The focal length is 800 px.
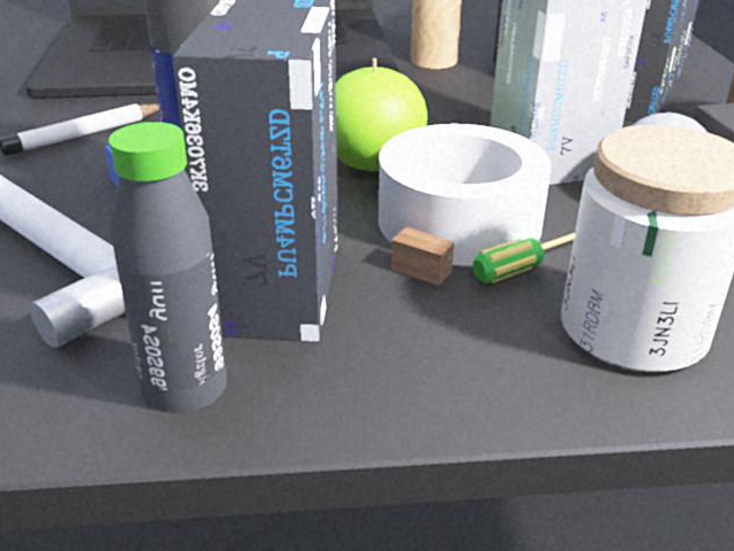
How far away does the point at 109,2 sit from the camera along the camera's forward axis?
36.01 inches

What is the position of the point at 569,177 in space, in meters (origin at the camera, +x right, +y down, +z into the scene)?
(0.151, -0.073, 0.601)

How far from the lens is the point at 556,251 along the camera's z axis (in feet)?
1.712

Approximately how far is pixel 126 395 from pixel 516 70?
14.05 inches

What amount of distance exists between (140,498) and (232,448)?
46 mm

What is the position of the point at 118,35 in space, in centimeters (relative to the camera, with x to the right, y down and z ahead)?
(-26.5, -25.6, 85.5)

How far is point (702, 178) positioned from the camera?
0.369m

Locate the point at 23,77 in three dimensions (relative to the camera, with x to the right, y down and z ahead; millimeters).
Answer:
(-335, -193, 782)

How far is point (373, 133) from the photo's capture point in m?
0.572

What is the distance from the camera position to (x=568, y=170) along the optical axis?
0.598 metres

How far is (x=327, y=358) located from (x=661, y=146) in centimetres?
20.1

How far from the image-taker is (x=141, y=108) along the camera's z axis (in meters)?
0.689

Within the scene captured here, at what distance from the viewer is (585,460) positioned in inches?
14.90

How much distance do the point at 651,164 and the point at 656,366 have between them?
0.105m

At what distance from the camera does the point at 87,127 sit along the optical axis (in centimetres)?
66.2

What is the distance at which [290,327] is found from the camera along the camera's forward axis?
437 mm

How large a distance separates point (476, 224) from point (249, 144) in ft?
0.554
